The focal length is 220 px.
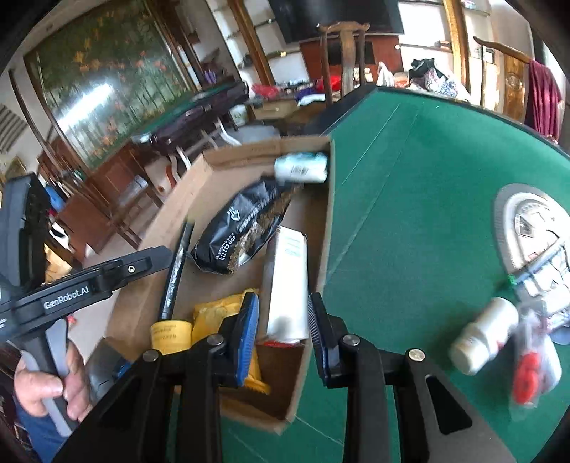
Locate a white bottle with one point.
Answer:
(483, 335)

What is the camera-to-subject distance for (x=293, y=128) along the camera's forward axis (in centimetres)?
107.0

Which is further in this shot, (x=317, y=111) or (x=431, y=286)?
(x=317, y=111)

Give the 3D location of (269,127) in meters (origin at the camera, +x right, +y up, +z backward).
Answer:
(-0.151, 1.334, -2.332)

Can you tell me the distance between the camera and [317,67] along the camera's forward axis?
1823mm

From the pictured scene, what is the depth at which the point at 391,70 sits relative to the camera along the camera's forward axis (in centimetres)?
135.9

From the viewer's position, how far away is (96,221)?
1.856m

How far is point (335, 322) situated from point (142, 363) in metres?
0.079

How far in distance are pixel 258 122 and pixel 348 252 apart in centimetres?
280.2

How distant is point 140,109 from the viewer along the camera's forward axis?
1974mm

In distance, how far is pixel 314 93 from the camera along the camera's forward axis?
1.773 metres

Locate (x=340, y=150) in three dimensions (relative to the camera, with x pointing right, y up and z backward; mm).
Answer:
(90, 139, -309)

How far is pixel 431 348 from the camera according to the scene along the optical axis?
12.4 cm

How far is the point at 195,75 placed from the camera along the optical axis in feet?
7.568

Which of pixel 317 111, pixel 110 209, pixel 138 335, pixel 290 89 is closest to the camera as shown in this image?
pixel 138 335

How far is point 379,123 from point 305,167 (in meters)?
0.256

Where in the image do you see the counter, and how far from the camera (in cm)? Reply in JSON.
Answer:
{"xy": [410, 214], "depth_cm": 20.4}

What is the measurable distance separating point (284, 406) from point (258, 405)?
0.020m

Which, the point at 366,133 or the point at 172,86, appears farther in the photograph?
the point at 172,86
